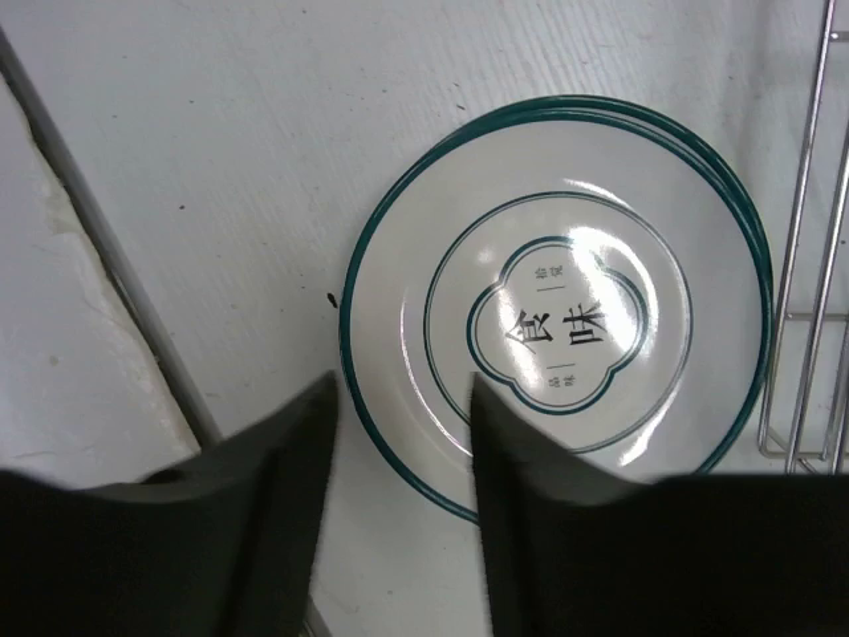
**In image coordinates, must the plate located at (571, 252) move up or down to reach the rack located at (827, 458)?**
down

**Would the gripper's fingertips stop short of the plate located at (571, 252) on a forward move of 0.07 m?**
yes

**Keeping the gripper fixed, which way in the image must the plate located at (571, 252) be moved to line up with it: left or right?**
left

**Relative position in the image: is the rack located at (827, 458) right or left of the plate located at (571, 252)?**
right

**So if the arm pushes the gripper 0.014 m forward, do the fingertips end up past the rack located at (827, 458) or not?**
no

